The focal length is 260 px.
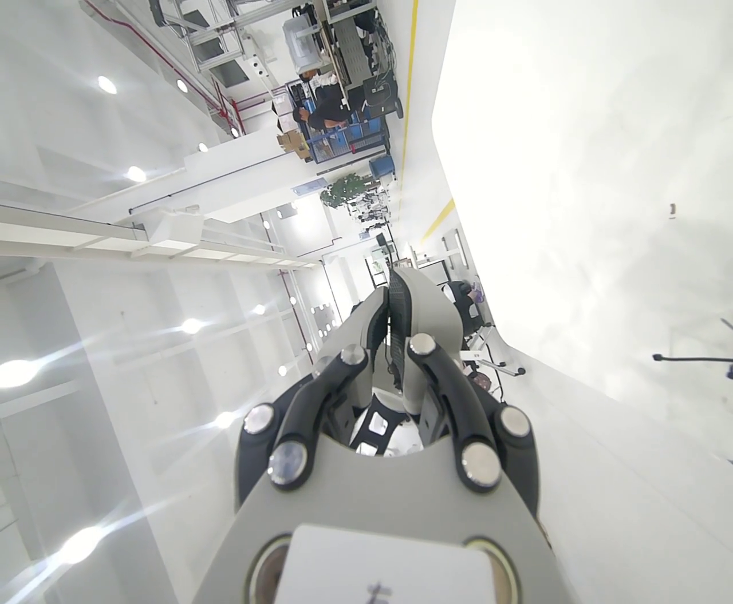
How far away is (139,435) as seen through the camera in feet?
11.680

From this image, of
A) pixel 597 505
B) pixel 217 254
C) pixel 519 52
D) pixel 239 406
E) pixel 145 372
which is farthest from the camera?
pixel 217 254

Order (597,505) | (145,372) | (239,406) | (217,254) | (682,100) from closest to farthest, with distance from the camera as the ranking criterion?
(682,100)
(597,505)
(145,372)
(239,406)
(217,254)

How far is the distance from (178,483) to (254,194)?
4.916 meters

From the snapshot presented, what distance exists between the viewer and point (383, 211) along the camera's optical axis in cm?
681.0

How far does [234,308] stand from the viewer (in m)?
5.679

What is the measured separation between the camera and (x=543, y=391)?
2.125 m

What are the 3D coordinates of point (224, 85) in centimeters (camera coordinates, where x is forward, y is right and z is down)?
(621.6, -400.8, -481.0)

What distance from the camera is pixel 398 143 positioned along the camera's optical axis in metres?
4.369

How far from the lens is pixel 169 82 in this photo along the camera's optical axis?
5.086 metres

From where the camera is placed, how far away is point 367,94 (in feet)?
11.593

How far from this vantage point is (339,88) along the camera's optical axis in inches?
156.22

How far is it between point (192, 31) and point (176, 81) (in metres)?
2.562

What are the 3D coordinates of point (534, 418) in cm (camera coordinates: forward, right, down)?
(254.5, 145.9, 136.4)

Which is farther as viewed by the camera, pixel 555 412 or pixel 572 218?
pixel 555 412

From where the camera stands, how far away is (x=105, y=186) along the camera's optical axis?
3.921 m

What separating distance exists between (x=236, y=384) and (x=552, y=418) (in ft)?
17.322

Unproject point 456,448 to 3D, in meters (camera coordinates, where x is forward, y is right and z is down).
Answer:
(0.062, 0.017, 0.040)

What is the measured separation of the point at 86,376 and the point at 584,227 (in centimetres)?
538.0

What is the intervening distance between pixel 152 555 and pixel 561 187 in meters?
5.639

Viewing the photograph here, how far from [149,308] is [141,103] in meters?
3.664

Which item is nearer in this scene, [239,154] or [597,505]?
[597,505]

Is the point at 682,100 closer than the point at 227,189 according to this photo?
Yes
